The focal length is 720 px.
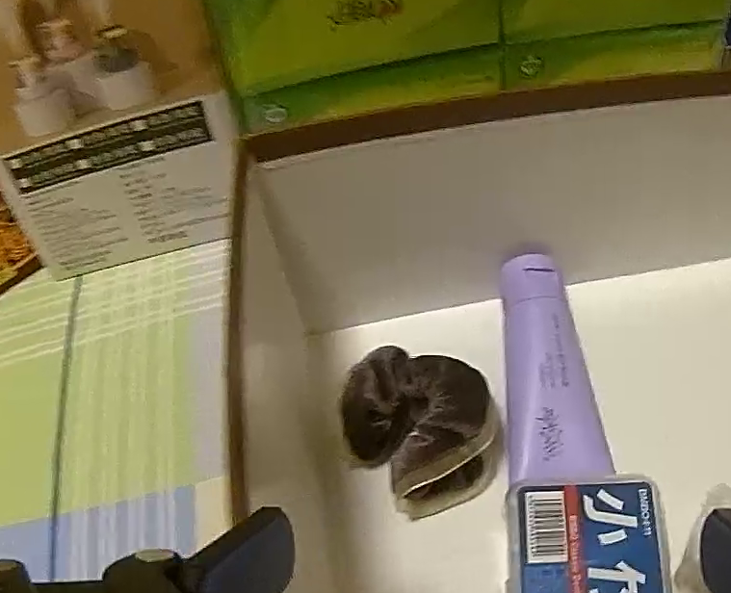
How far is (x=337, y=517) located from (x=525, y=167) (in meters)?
0.154

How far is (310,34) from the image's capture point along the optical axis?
312mm

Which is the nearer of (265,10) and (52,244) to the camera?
(265,10)

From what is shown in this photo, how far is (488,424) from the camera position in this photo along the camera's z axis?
26.0 cm

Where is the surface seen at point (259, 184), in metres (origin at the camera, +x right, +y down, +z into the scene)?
(-0.040, -0.042, 0.266)

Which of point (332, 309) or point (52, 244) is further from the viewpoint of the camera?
point (52, 244)

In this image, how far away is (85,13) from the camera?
27.9cm

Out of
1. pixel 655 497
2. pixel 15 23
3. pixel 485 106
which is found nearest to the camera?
pixel 655 497

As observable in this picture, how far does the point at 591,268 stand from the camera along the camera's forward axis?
32.0 centimetres

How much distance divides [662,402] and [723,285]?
77 mm

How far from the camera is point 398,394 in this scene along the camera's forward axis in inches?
10.55

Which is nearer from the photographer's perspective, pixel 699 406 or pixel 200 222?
pixel 699 406

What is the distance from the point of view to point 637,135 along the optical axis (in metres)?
0.263

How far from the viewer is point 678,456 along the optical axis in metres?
0.266

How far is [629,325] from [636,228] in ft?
0.147

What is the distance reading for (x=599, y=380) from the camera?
0.970 feet

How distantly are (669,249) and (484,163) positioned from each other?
112 millimetres

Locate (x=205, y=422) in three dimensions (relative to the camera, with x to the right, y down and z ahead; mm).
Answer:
(-73, 55, 316)

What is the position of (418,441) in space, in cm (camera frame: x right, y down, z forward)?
(1.8, 5.1, 25.2)

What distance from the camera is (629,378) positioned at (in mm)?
293

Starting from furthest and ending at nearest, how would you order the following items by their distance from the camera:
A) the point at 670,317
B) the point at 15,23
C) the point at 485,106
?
the point at 670,317 → the point at 15,23 → the point at 485,106

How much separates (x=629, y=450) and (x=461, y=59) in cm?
20.1

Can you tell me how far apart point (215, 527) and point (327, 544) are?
0.189 feet
